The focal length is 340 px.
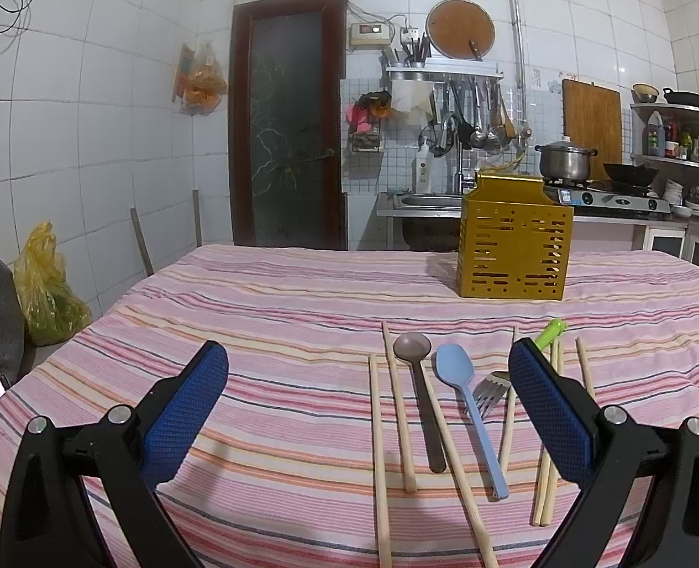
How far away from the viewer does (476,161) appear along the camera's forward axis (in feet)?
4.936

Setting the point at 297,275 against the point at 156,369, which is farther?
the point at 297,275

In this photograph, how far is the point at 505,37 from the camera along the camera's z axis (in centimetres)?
131.4

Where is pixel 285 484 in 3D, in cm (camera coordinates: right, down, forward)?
(-4.0, 12.3, 17.9)

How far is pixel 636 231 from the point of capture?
1.107 metres

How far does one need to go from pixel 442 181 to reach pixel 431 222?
1.619 feet

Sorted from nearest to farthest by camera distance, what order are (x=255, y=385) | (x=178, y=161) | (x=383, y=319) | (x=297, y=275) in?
(x=255, y=385), (x=383, y=319), (x=297, y=275), (x=178, y=161)

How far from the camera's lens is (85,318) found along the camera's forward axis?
0.784 meters

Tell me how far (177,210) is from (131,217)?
1.245 ft

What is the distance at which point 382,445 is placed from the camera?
211 millimetres

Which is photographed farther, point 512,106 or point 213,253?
point 512,106

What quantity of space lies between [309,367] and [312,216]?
157.0 cm

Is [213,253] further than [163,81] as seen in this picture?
No

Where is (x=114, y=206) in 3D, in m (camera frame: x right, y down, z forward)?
(-0.981, -0.291, 1.148)

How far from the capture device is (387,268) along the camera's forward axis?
54.4cm

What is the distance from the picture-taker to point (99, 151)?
1.006 m

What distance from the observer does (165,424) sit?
70mm

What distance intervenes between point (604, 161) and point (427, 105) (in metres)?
1.091

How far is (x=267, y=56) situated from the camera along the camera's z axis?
4.936ft

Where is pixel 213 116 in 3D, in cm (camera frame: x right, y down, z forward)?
(-77.4, -90.9, 163.4)

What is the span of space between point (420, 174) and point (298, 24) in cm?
106.9

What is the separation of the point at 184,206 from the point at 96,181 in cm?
68.0

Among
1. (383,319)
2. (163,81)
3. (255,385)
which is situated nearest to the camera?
(255,385)
